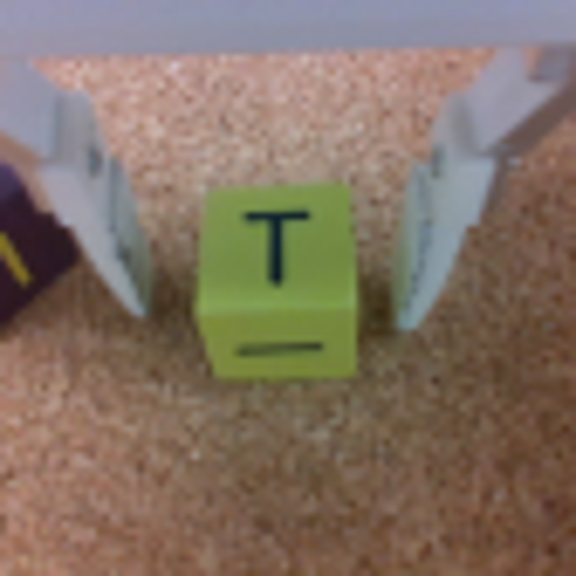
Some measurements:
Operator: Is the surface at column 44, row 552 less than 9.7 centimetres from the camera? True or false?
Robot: false
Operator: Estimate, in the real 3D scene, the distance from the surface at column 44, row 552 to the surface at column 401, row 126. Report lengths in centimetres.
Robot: Around 15.3 centimetres, point to point.
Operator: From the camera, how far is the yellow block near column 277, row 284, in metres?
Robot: I'd estimate 0.194 metres.
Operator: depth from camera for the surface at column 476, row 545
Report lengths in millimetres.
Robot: Estimated at 154 millimetres.
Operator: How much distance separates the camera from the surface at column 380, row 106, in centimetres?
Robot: Approximately 22.9 centimetres.
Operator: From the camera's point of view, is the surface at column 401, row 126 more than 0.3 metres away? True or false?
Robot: false
